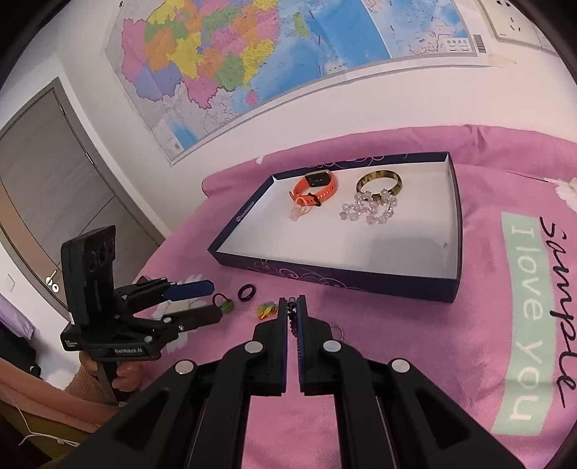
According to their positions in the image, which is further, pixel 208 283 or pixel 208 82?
pixel 208 82

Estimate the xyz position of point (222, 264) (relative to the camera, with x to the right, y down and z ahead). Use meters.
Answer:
(-0.096, 0.021, 0.308)

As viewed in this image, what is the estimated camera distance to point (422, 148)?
0.857ft

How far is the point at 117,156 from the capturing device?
0.946 meters

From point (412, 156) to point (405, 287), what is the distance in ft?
0.606

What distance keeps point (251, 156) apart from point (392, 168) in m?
0.352

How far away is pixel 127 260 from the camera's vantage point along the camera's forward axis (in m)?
1.187

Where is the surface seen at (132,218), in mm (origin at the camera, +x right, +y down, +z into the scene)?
(-1047, -207, 1193)

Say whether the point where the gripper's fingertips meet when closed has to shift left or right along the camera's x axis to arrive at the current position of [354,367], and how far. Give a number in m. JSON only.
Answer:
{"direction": "right", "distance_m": 0.021}

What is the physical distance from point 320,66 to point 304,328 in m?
0.370

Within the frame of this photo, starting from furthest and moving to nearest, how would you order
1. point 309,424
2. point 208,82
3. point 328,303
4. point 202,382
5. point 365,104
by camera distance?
1. point 208,82
2. point 365,104
3. point 328,303
4. point 309,424
5. point 202,382

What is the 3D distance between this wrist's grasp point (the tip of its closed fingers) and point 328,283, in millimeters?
76

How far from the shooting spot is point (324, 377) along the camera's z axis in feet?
0.218

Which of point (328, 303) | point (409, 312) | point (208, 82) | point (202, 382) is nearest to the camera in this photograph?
point (202, 382)

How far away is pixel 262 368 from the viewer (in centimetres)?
7.1

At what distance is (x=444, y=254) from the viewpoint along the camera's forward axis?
160mm

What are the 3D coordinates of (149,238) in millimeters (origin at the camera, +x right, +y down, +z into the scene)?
(-968, -78, 1302)

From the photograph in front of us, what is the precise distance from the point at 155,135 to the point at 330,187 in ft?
2.338

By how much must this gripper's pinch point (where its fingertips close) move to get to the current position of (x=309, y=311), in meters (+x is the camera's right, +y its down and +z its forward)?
(0.016, 0.019, 0.064)

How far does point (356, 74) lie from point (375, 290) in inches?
12.26

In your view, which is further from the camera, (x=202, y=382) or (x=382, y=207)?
(x=382, y=207)

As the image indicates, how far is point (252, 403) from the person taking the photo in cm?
14.9

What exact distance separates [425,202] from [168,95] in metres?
0.660

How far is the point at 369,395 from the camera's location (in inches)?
2.02

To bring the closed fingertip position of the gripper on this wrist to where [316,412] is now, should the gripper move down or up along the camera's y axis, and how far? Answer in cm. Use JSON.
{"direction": "down", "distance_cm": 7.9}

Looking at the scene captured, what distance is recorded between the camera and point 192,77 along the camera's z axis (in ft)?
1.198

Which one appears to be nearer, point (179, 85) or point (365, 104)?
point (365, 104)
